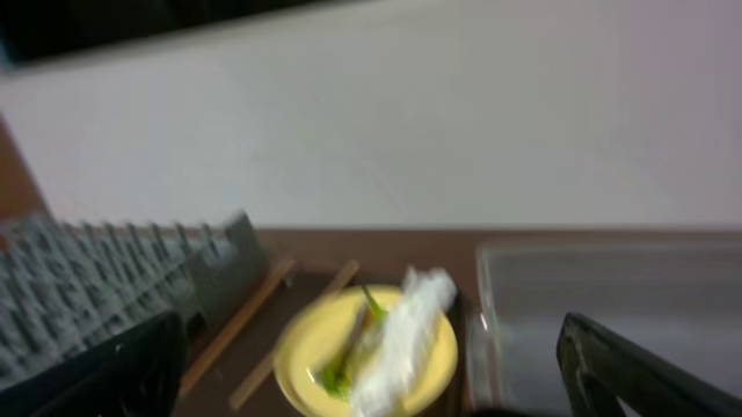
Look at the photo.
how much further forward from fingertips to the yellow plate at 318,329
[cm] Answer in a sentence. The yellow plate at 318,329 lies ahead of the gripper tips, along the gripper axis, by 26.5 cm.
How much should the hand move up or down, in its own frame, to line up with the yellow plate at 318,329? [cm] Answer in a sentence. The up/down move of the end effector in its own frame that lines it up with the yellow plate at 318,329 is 23.9 cm down.
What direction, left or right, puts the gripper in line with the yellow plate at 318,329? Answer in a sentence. The yellow plate at 318,329 is positioned to the gripper's left.
